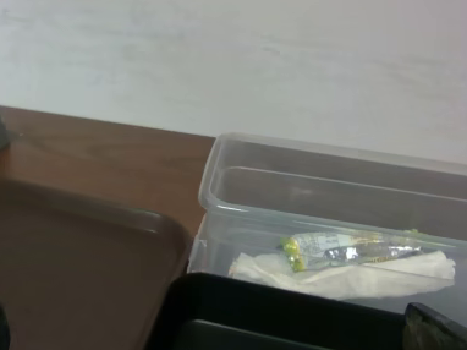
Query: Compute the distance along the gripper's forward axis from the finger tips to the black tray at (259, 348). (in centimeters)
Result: 14.7 centimeters along the approach axis.
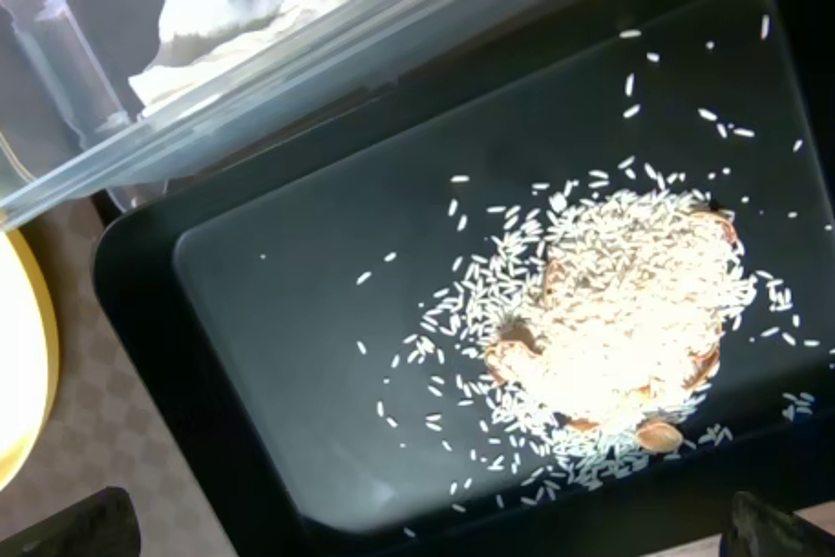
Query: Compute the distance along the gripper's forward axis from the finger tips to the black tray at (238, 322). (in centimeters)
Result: 15.9 centimeters along the approach axis.
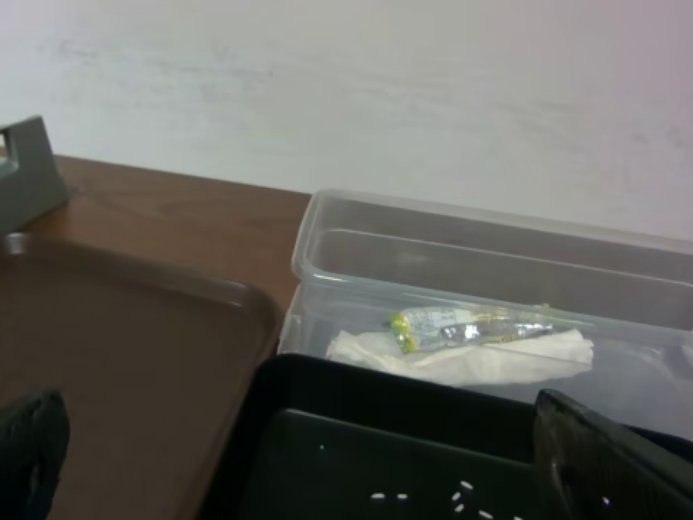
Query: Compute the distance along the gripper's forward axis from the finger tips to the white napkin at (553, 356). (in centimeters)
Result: 20.7 centimeters along the approach axis.
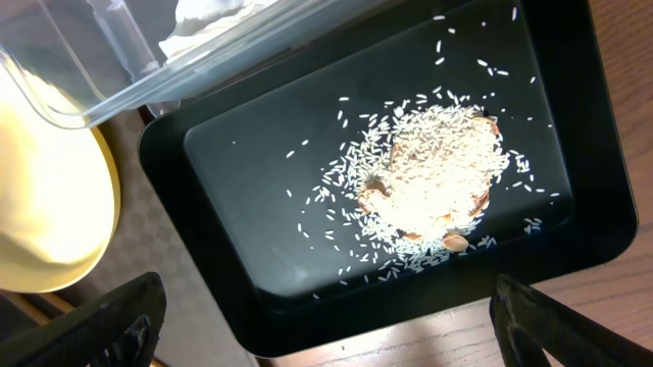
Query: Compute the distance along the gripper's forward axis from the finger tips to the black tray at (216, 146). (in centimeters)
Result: 16.3 centimeters along the approach axis.
